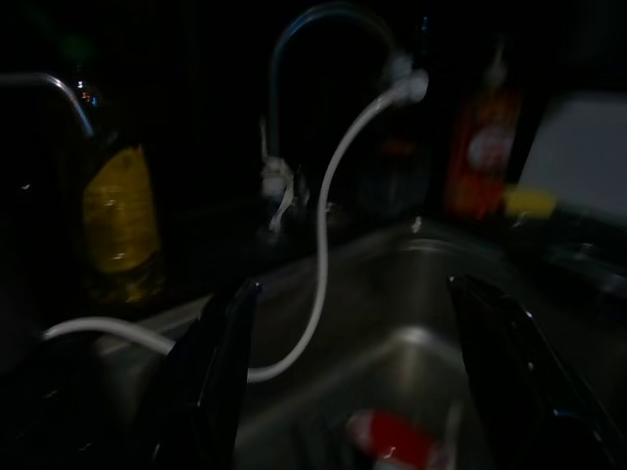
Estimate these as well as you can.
Estimate the distance from the camera to the surface at (545, 351). I need it in inches. A rough figure will do. Say it as you would aloud.
Three inches

Estimate the distance from the camera to the surface at (153, 295). I need it in inches. A rough figure will do. Say it as you would aloud.
Seventeen inches

Estimate the distance from the camera to the surface at (277, 191). I need it in inches. A rough figure will do. Say it as you would aloud.
Twenty inches

Estimate the distance from the camera to the surface at (305, 419). I need it in inches. A rough figure will do. Say it as you would aloud.
Twenty-one inches

Estimate the distance from the camera to the surface at (124, 265). I need it in inches. A rough figure will do. Say it as you would aloud.
Sixteen inches

Estimate the distance from the camera to the surface at (428, 417). I need it in inches. A rough figure will do. Say it as you would aloud.
Twenty-two inches

